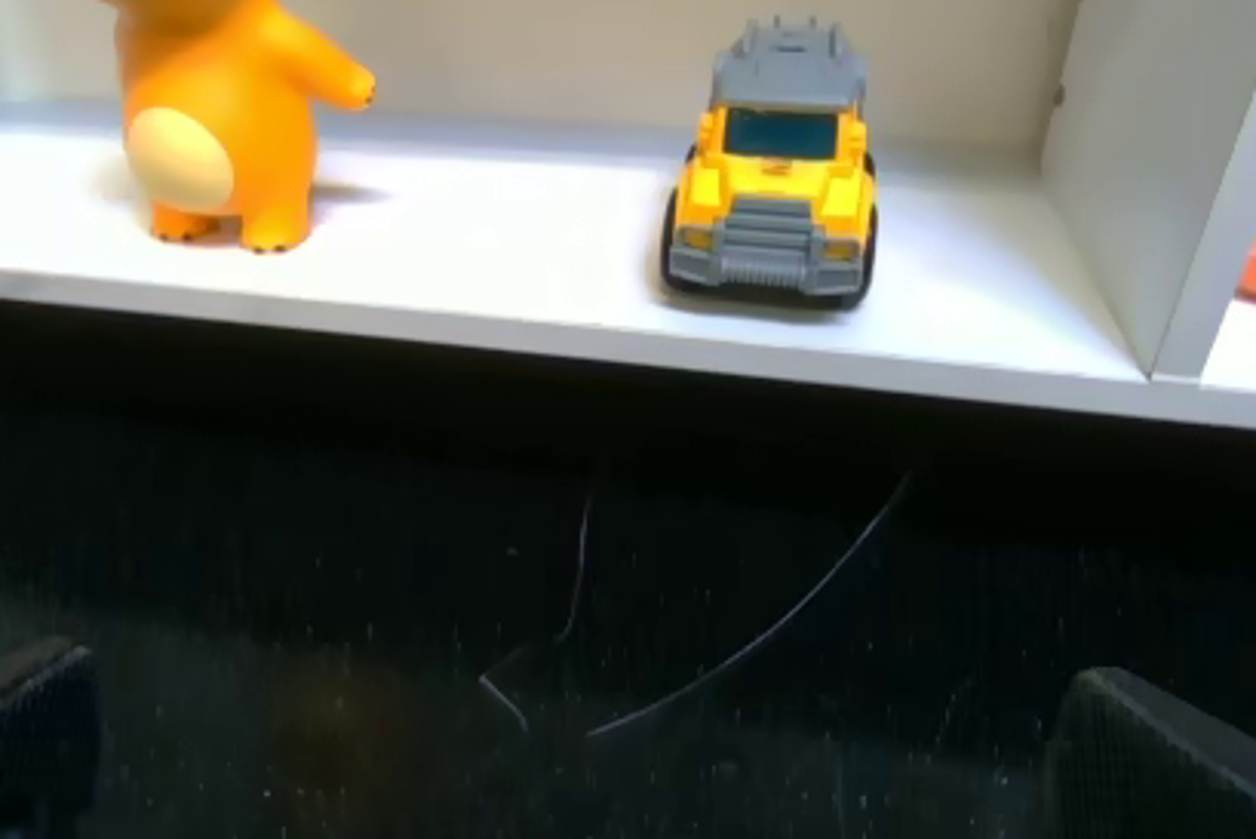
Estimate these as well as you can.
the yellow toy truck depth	28.0 centimetres
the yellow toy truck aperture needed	5.2 centimetres
